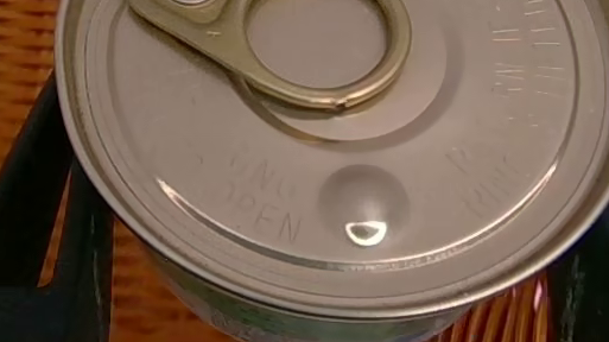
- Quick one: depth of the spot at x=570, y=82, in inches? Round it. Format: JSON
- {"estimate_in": 4}
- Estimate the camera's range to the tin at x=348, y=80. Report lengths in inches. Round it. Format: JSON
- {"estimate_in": 4}
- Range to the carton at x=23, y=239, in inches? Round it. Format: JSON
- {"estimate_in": null}
